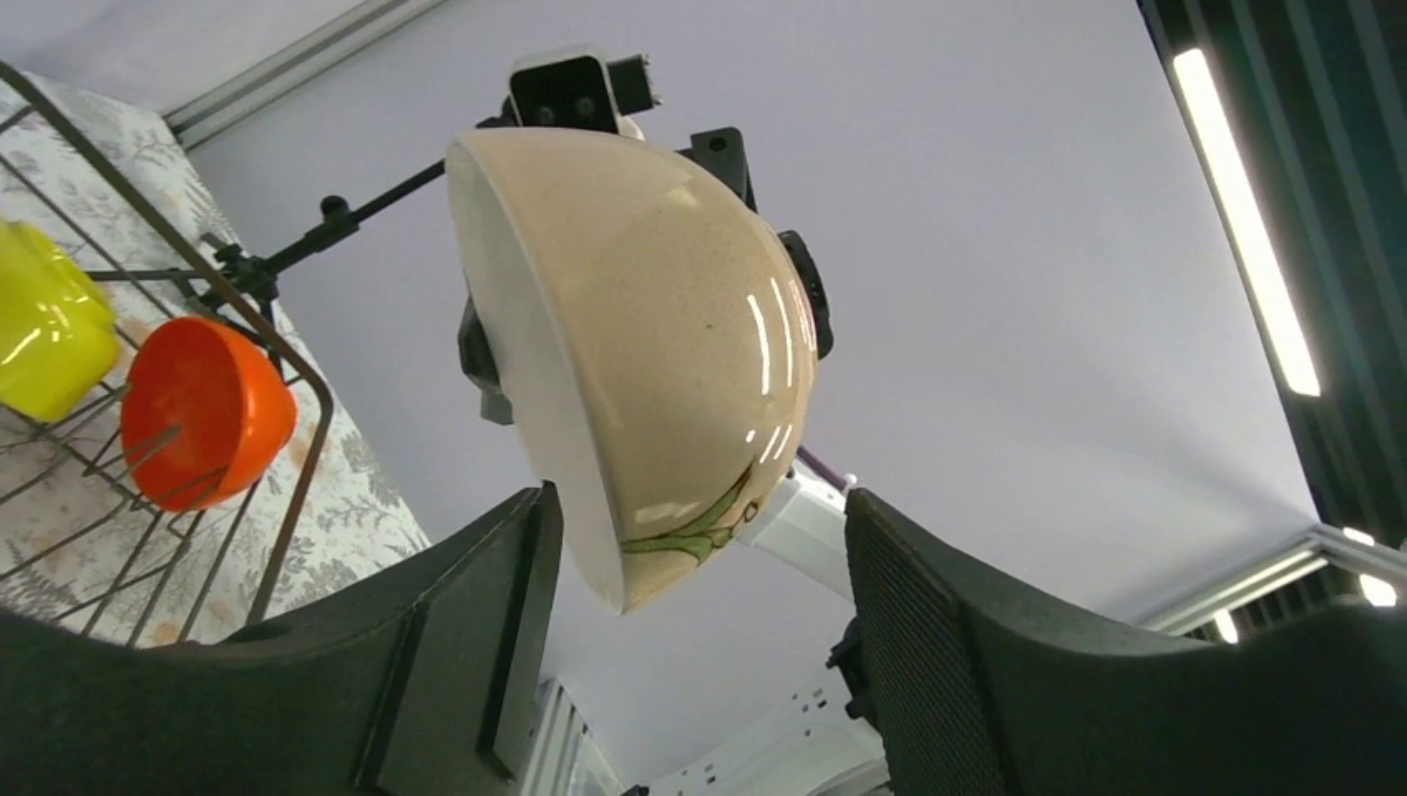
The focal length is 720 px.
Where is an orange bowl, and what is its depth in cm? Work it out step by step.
Pixel: (208, 402)
Opposite edges: (138, 489), (253, 345)
Span in pixels = sqrt((253 - 138)^2 + (489 - 345)^2) = 184 px
Real span: about 10.3 cm
Depth = focal length * real span / span in pixels = 720 * 10.3 / 184 = 40.3 cm
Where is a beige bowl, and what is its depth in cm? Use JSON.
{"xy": [637, 291], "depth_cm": 12.8}
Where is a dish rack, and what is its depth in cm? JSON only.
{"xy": [60, 456], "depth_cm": 41.0}
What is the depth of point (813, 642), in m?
0.891
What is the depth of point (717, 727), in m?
0.907
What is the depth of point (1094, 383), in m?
0.836
